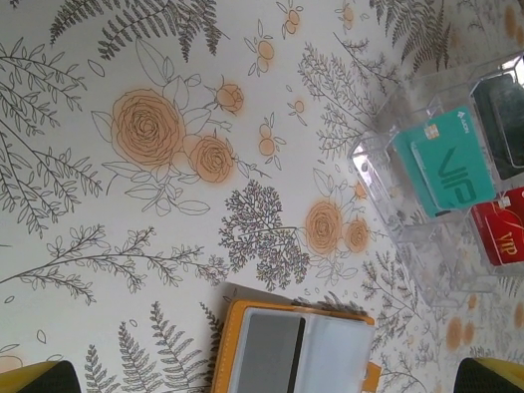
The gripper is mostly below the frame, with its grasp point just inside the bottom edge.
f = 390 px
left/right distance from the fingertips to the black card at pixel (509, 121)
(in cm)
19.0 cm right
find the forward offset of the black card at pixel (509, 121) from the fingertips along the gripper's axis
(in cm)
23.4 cm
